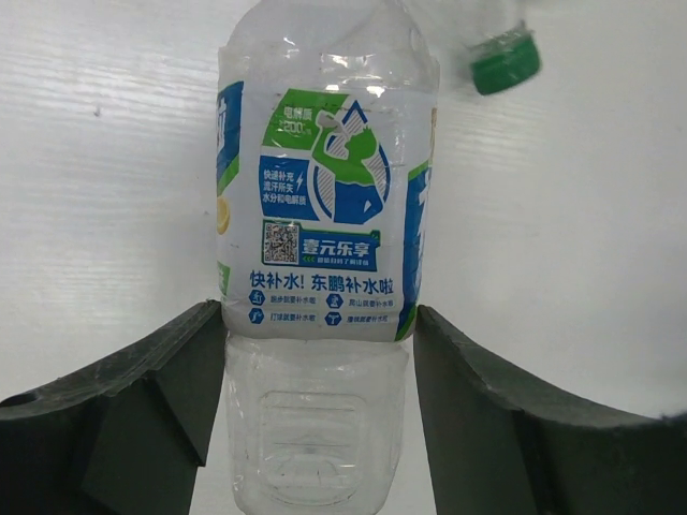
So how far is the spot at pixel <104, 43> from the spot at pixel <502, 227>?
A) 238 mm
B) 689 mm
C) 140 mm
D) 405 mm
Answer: A)
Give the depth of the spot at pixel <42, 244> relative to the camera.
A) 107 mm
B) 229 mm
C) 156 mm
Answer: B)
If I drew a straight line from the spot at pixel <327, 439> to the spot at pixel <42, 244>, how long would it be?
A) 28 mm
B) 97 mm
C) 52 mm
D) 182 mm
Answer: D)
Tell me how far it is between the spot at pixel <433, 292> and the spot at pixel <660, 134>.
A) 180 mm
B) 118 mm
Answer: A)
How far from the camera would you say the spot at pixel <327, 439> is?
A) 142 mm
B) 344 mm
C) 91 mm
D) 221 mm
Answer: A)
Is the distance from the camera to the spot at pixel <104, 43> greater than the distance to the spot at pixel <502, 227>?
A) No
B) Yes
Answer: A)
